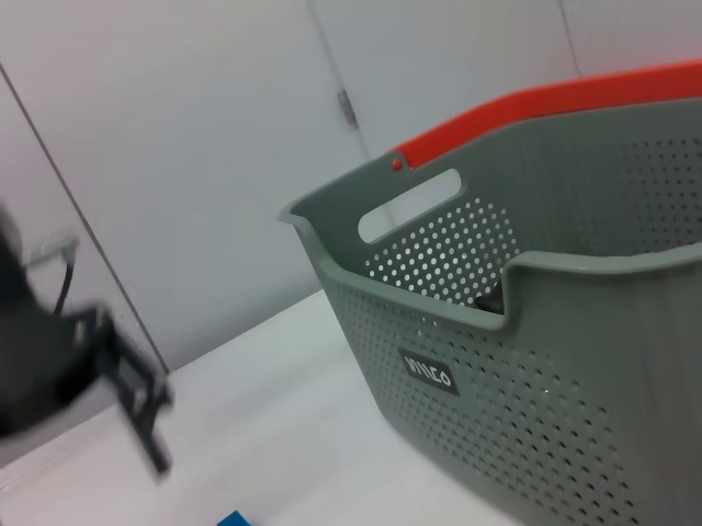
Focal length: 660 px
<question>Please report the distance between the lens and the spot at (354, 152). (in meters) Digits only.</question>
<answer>0.906</answer>
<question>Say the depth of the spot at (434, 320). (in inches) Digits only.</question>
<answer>13.8</answer>
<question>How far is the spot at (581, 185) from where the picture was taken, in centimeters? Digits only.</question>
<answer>56.5</answer>
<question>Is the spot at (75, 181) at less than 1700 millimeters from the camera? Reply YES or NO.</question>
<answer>YES</answer>
